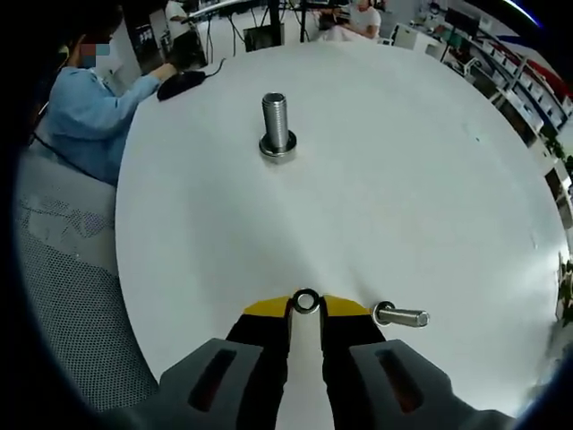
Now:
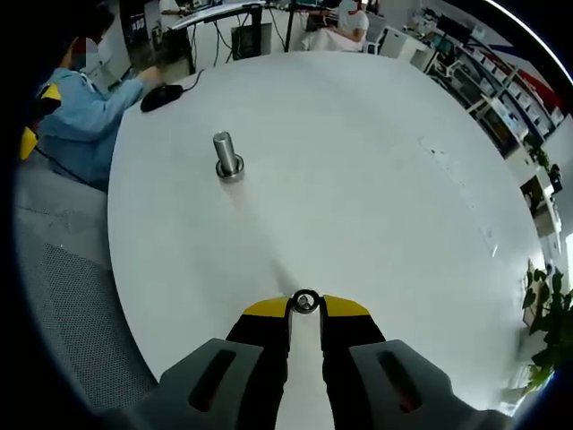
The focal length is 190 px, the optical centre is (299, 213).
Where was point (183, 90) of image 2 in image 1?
[206, 75]
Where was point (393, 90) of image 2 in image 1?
[423, 78]
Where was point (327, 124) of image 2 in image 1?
[374, 105]
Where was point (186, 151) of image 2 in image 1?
[215, 133]
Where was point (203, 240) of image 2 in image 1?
[246, 238]
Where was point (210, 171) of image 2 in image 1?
[249, 152]
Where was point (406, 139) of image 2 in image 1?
[449, 125]
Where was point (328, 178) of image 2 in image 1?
[391, 160]
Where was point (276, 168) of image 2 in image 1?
[332, 148]
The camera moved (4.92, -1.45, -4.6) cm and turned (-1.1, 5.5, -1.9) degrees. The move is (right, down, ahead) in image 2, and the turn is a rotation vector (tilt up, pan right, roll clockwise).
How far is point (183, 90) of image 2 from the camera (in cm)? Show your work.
In image 1: (206, 75)
Lens distortion: too large to triangulate
Depth ~ 30.3 cm
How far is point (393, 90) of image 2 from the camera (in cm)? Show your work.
In image 1: (423, 78)
Lens distortion: too large to triangulate
Depth ~ 39.8 cm
